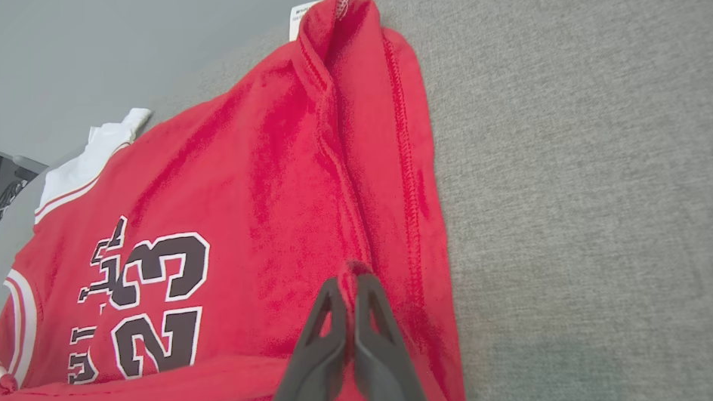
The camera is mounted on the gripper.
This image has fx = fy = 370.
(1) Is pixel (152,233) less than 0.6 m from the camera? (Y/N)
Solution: Y
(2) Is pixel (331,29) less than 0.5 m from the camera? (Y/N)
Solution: Y
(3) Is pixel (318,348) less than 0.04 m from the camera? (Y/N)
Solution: N
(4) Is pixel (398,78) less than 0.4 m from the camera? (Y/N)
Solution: Y
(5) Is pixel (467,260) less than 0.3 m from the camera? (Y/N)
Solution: Y
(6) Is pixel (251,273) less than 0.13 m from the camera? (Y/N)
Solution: N
